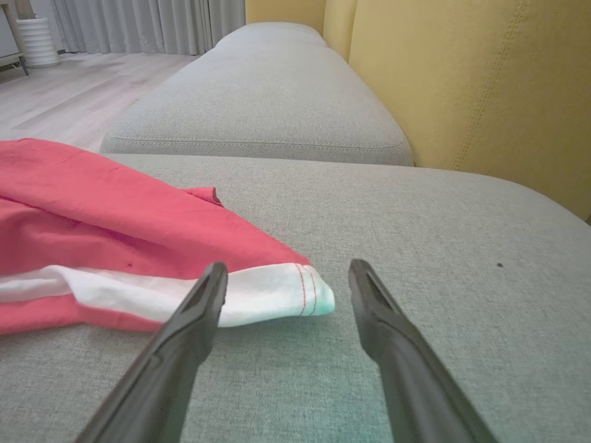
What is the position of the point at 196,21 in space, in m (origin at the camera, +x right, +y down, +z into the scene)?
(-0.983, -1.989, 3.102)

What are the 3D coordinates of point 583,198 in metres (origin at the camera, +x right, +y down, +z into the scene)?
(0.477, -0.038, 0.508)

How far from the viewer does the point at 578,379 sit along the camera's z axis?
0.490 feet

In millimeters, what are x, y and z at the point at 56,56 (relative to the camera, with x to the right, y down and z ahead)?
(-2106, -1462, 2634)

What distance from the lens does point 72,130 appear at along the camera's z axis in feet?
4.596

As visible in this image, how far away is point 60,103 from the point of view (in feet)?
5.684

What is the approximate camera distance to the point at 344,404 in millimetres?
129

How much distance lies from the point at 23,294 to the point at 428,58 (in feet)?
2.163

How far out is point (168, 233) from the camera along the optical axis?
6.26 inches

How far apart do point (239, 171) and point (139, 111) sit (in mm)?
347

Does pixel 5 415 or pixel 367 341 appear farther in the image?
pixel 5 415

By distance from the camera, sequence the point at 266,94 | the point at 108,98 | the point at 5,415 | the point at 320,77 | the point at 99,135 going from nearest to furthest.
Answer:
the point at 5,415, the point at 266,94, the point at 320,77, the point at 99,135, the point at 108,98

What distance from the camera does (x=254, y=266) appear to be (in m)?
0.157

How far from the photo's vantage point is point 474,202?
30.0cm

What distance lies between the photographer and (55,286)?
154 millimetres

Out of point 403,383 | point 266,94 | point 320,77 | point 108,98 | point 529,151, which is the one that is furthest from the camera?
point 108,98

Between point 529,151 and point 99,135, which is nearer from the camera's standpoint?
point 529,151

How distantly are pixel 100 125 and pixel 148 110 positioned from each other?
1188 millimetres

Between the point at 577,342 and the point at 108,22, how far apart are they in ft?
13.503

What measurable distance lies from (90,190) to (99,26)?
3.974 metres

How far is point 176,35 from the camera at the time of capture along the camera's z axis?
3.164 m

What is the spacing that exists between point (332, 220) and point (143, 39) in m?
3.817
